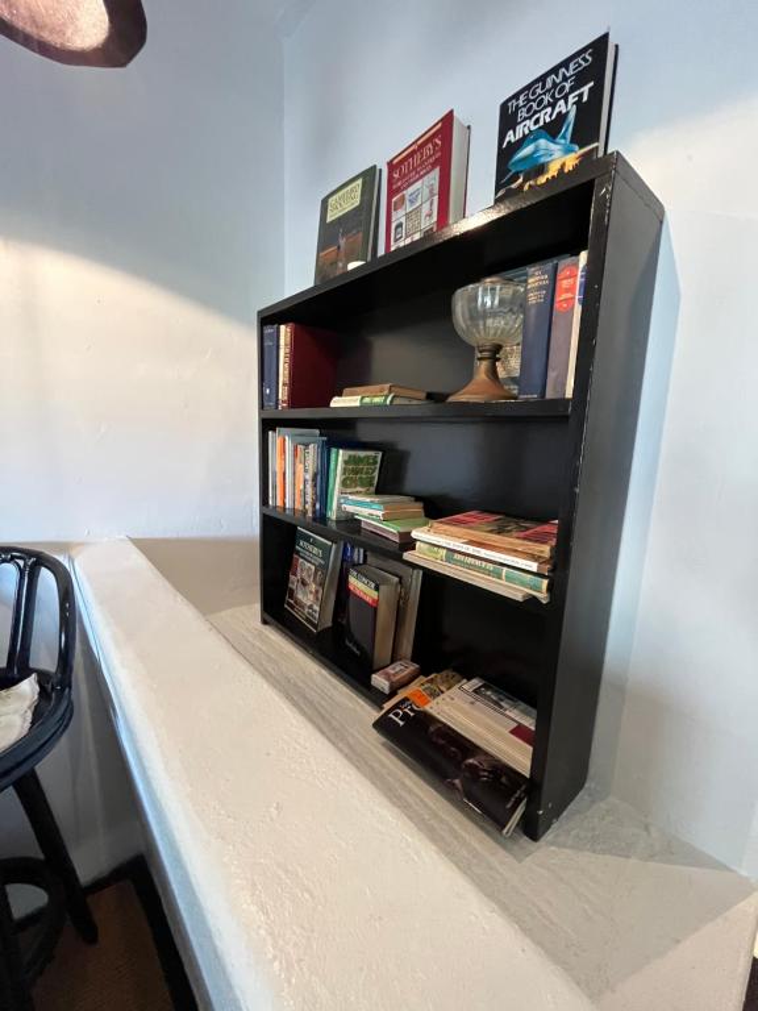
depth from camera for the hardcover book located at <555, 119>
(Unit: centimeters) No need to be exact. Digits only. Answer: 82
The blue book located at <536, 329> and the red book located at <427, 183>: which is further from the camera? Answer: red book
How far off is point <671, 718> from whoever took this picture? (Unit: centimeters) No need to be exact. Digits only. Answer: 77
From this vantage point, how far off is point <88, 0>? (Unit: centimeters) No need to be exact. Digits only. Answer: 76
What's the camera's distance to point <191, 96>? (Unit: centimeters) No need to be exact. Digits only. Answer: 135
What's the camera depth reading for point <650, 500>? (Unit: centimeters) No need to be exact. Digits only. Answer: 78
I need the actual distance from the hardcover book located at <555, 119> to the red book located at <427, 183>, not the on-screen one. (Unit: centimeters) No need to be exact. Digits only. Answer: 28
